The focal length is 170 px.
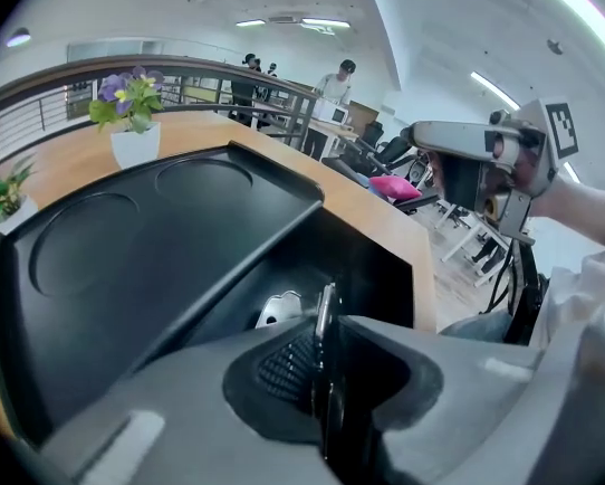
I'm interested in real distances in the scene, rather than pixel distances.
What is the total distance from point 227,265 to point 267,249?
0.026m

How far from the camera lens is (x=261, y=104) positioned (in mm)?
1597

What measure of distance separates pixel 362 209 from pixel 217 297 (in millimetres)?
331

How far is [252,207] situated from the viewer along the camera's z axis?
0.127 meters

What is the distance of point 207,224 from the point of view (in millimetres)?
102

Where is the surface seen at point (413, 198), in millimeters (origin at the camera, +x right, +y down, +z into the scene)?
(746, -297, 964)

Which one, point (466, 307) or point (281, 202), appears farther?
point (466, 307)

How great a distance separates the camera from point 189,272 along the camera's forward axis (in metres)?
0.079

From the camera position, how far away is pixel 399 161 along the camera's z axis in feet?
4.848

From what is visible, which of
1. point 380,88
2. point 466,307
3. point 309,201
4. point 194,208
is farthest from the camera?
point 380,88

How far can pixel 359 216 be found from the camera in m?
0.318

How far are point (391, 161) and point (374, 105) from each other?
2.944m

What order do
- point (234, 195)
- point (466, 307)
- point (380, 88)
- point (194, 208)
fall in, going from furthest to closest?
point (380, 88), point (466, 307), point (234, 195), point (194, 208)

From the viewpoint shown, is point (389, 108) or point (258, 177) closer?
point (258, 177)

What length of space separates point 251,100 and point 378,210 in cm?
221.7

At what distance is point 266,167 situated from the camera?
0.555 ft

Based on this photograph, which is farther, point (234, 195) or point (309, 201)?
point (309, 201)

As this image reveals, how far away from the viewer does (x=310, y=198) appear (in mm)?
159

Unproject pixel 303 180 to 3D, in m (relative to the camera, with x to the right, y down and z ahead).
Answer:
(0.000, -0.062, 0.163)

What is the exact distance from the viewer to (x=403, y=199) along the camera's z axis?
99.5cm

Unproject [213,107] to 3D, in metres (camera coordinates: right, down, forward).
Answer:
(-0.493, -0.697, 0.701)

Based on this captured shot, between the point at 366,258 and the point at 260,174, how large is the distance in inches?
5.54

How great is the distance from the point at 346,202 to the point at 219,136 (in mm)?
387
